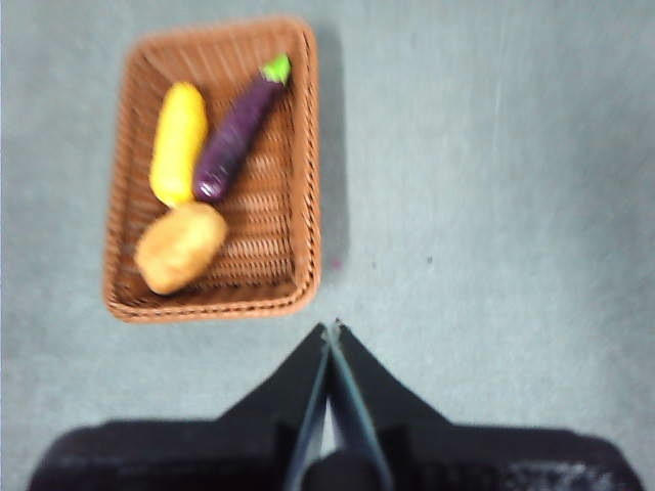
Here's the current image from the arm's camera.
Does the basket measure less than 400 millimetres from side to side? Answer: Yes
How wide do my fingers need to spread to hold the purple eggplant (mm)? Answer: 34 millimetres
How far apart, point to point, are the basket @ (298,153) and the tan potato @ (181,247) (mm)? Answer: 136 millimetres
